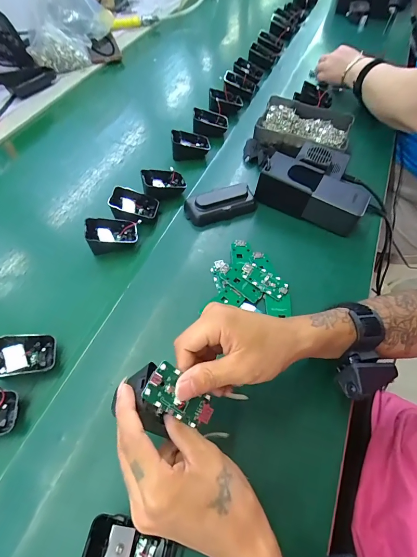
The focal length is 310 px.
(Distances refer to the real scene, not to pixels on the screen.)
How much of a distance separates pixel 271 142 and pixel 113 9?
0.801 m

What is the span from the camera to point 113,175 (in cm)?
54.0

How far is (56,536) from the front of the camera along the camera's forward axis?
1.001ft

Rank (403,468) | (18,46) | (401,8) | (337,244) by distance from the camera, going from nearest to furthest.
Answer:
(403,468), (337,244), (401,8), (18,46)

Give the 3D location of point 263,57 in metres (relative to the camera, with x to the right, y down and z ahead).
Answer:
(0.135, -0.537, 0.747)

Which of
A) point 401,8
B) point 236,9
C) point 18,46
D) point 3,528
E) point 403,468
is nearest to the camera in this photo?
point 3,528

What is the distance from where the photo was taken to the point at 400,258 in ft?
2.534

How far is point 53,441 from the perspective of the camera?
0.308 meters

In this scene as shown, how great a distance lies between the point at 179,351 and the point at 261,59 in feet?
2.560

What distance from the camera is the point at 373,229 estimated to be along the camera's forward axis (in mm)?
485

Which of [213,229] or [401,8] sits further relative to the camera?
[401,8]

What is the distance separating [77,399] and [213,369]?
17.7 cm

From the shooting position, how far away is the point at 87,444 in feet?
1.011

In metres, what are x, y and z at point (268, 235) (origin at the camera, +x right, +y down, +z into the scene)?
(0.090, -0.066, 0.464)

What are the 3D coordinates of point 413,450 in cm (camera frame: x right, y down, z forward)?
(25.7, 21.5, 38.5)

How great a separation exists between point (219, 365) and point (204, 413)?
43 millimetres

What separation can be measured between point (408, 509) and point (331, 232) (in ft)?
1.137

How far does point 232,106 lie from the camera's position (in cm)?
63.3

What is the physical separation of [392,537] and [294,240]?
14.19 inches

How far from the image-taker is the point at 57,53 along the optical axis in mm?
725

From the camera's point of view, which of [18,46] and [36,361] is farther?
[18,46]

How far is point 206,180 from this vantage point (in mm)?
589

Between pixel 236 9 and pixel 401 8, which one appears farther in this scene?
pixel 236 9
